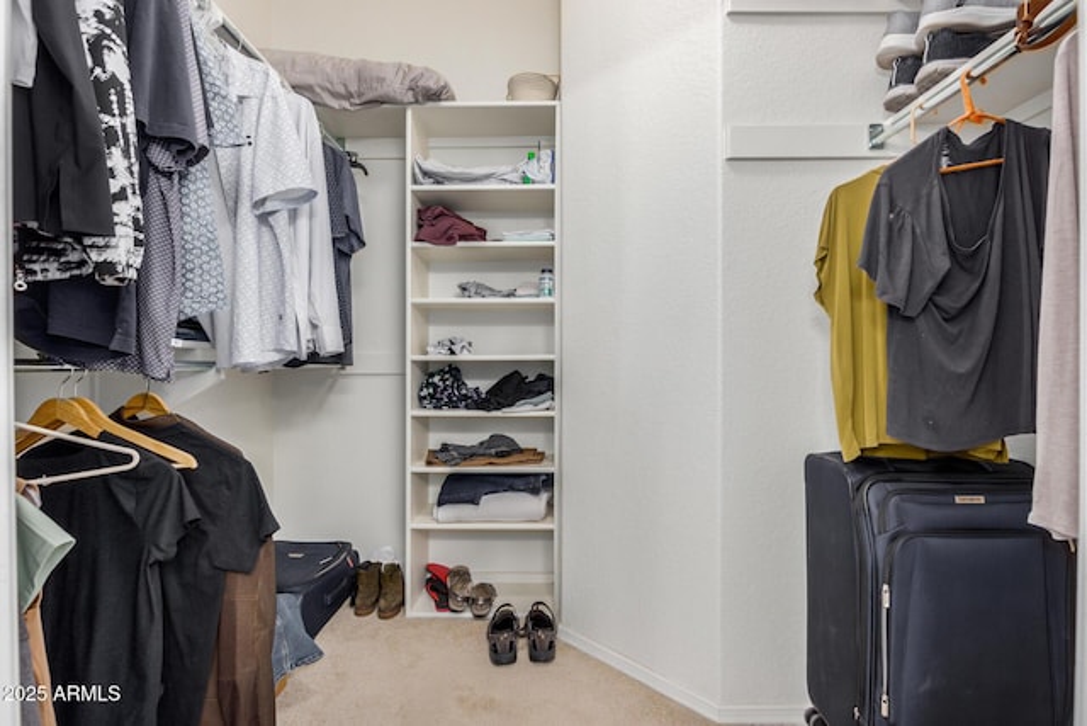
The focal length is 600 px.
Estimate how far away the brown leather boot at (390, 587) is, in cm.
231.8
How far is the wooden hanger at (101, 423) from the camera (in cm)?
115.6
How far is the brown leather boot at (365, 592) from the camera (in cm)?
235.0
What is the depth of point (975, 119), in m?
1.242
